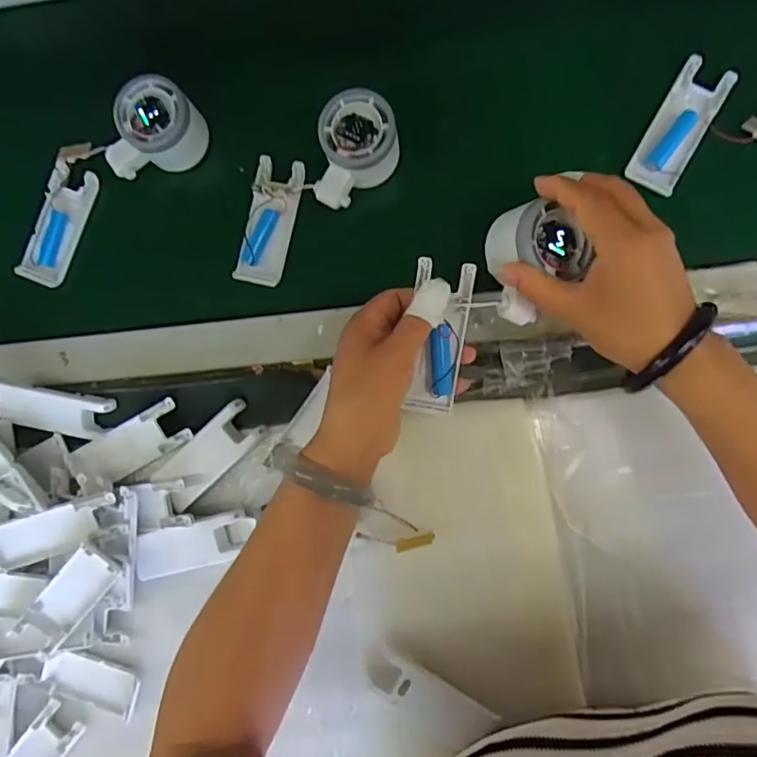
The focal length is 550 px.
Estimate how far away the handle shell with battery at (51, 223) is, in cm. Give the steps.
Edge pixels: (87, 170), (42, 286)
True size ≈ 11.0 cm
Size in pixels = √((87 - 42)² + (286 - 170)²) = 124 px
Distance = focal length × true size / size in pixels = 550 × 11.0 / 124 = 48.8 cm
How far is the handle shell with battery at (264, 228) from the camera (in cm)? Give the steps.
Edge pixels: (294, 161), (265, 286)
True size ≈ 10.8 cm
Size in pixels = √((294 - 265)² + (286 - 161)²) = 128 px
Distance = focal length × true size / size in pixels = 550 × 10.8 / 128 = 46.4 cm
